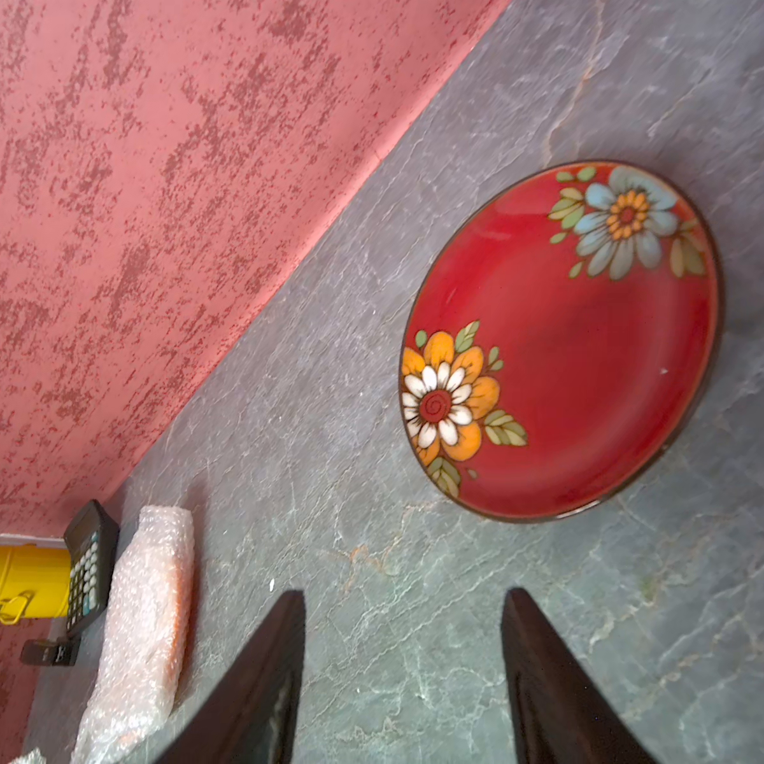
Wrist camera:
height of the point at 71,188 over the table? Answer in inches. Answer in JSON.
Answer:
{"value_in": 7.6}
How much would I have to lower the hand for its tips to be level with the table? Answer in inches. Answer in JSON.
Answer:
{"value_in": 4.4}
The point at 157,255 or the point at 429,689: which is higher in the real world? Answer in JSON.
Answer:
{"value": "point at 157,255"}
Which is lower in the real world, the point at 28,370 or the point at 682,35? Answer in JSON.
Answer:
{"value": "point at 682,35"}
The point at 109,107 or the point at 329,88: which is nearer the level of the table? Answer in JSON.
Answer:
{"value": "point at 329,88"}
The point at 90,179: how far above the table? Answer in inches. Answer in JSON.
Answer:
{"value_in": 7.2}
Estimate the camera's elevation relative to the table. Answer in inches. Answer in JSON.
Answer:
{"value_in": 7.5}
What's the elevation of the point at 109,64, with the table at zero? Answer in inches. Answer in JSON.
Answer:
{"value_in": 7.9}
